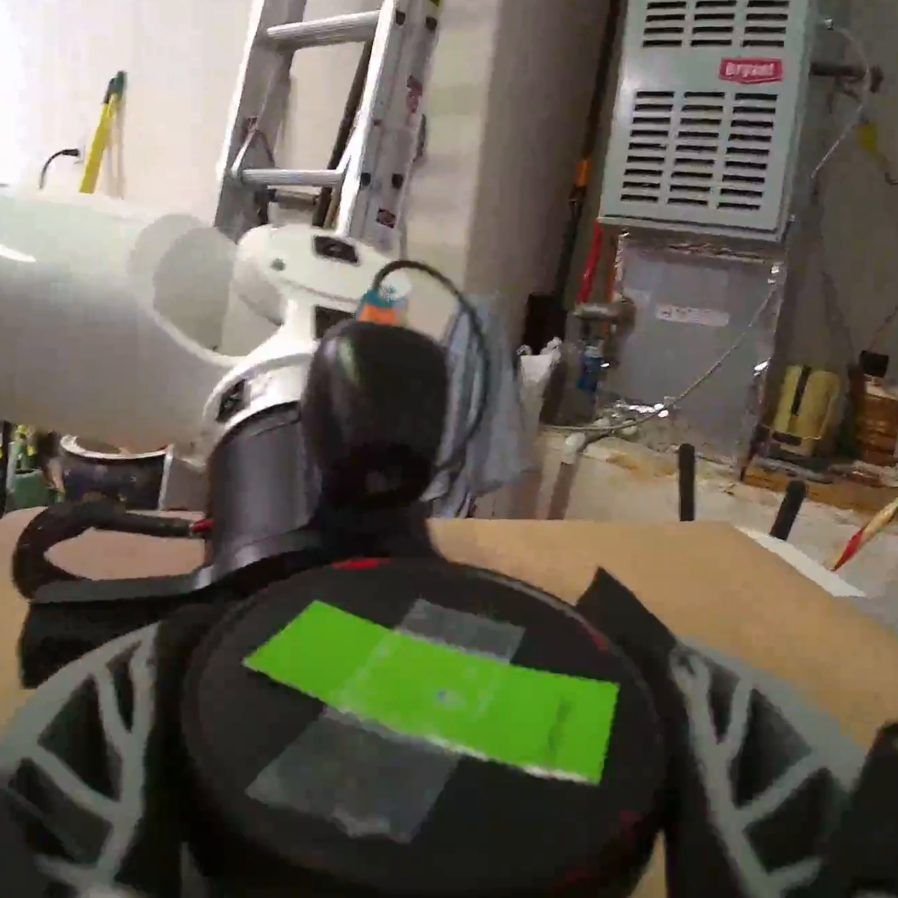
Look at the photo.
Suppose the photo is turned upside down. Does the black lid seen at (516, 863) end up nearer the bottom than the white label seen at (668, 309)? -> no
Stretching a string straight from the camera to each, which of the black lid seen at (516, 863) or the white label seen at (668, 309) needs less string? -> the black lid
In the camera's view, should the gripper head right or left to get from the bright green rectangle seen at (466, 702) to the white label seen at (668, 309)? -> right
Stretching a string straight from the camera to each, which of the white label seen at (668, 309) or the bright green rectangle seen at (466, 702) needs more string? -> the white label
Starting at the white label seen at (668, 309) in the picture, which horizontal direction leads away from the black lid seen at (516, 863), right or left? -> right
